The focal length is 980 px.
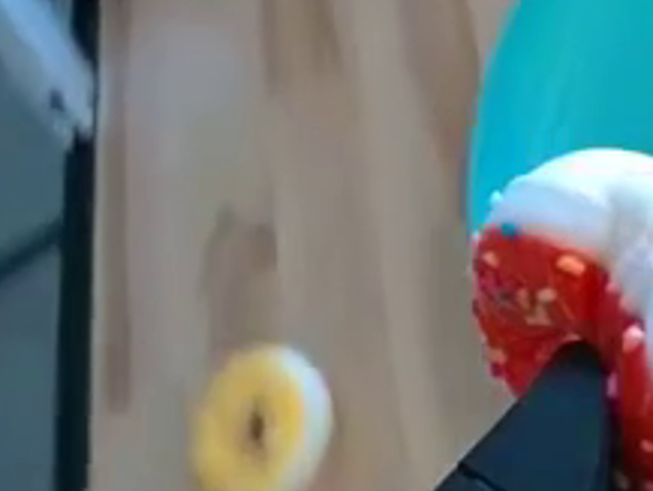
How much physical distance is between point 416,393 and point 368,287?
4.0 centimetres

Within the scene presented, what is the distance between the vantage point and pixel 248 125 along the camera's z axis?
372mm

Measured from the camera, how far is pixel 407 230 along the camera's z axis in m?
0.302

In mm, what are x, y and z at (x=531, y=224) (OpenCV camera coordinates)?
(22, -2, 105)

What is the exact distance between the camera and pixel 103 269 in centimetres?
40.7

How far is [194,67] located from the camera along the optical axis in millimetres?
405

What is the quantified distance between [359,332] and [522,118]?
0.086 m

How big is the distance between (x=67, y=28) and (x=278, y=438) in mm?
249

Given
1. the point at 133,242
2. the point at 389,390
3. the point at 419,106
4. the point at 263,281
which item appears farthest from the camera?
the point at 133,242

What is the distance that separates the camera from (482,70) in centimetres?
30.0

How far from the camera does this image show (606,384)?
90 mm

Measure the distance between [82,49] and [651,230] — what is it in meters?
0.405

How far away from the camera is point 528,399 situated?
0.088m

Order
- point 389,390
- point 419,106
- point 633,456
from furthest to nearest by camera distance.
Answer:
1. point 419,106
2. point 389,390
3. point 633,456

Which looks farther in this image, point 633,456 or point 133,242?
point 133,242

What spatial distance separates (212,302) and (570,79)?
0.155 meters

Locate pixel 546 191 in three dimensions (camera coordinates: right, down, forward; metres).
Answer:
(0.024, -0.006, 0.106)

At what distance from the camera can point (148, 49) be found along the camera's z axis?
1.419ft

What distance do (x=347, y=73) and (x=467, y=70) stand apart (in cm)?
5.2

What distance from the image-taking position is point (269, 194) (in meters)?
0.353

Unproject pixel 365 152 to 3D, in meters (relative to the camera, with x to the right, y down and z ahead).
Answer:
(0.014, -0.030, 0.325)

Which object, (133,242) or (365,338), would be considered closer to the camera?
(365,338)

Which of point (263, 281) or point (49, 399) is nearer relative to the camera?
point (263, 281)
